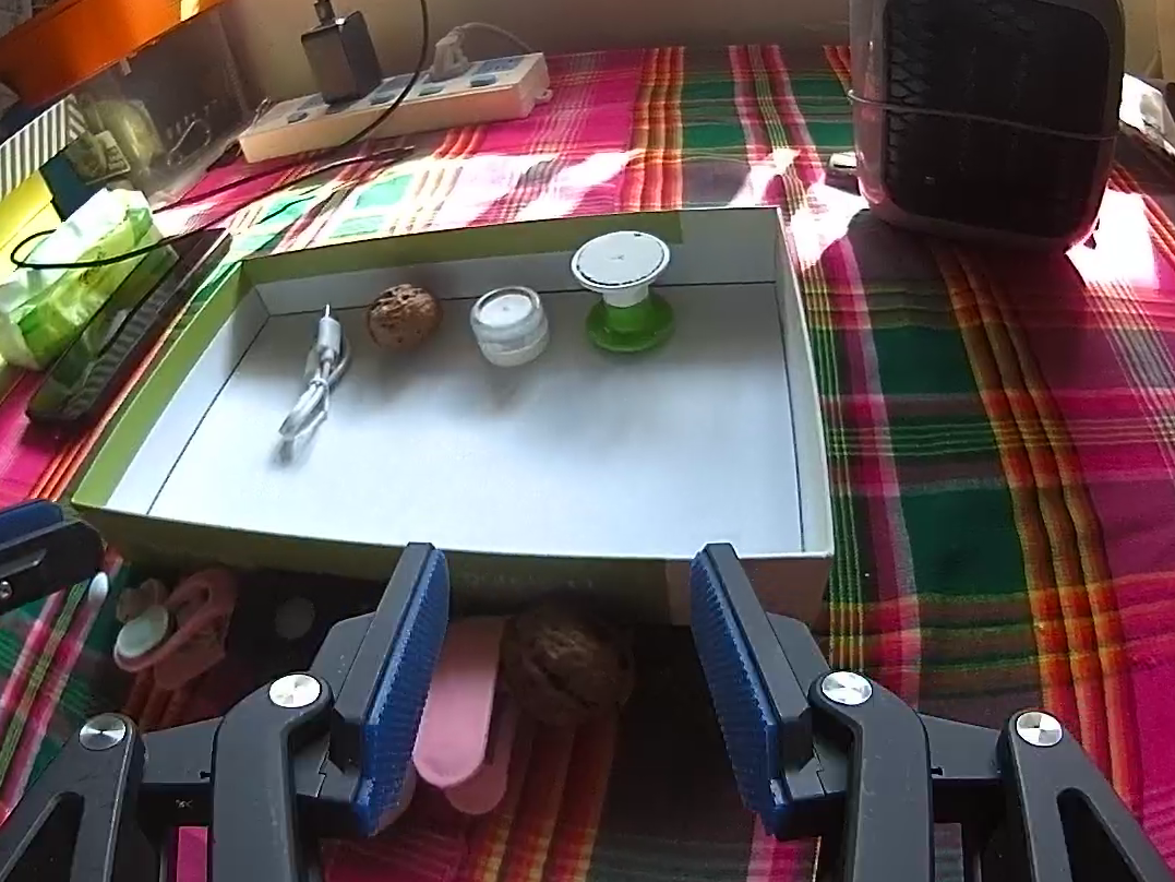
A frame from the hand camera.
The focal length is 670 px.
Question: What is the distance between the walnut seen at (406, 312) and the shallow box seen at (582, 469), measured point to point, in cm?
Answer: around 9.4cm

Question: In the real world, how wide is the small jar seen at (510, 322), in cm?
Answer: around 2.6cm

